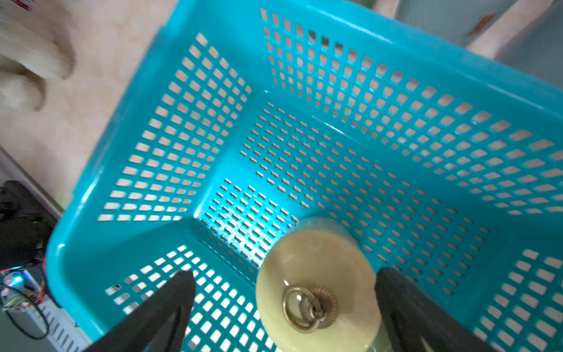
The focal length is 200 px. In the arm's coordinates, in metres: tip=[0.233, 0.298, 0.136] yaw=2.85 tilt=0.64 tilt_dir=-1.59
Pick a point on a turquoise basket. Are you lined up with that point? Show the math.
Turquoise basket: pixel (292, 110)
Spot straight below the gripper: (293, 266)
Gap right in the image ≈ -0.015 m
Gap up in the image ≈ 0.138 m
Image right, in the arm's axes = (cos(yaw), sin(yaw)) = (cos(2.85), sin(2.85)) = (-0.958, 0.287)
Image up, in the arm's axes = (-sin(yaw), cos(yaw)) = (-0.287, -0.958)
Move = gap right * image right + gap up * image up = -0.015 * (-0.958, 0.287) + 0.138 * (-0.287, -0.958) = (-0.025, -0.137) m
New position = tip + move = (0.233, 0.298) + (-0.025, -0.137) = (0.208, 0.161) m
Length of the move = sqrt((-0.025)^2 + (-0.137)^2) = 0.139 m
Lined up (within 0.02 m)? 0.139 >= 0.02, so no
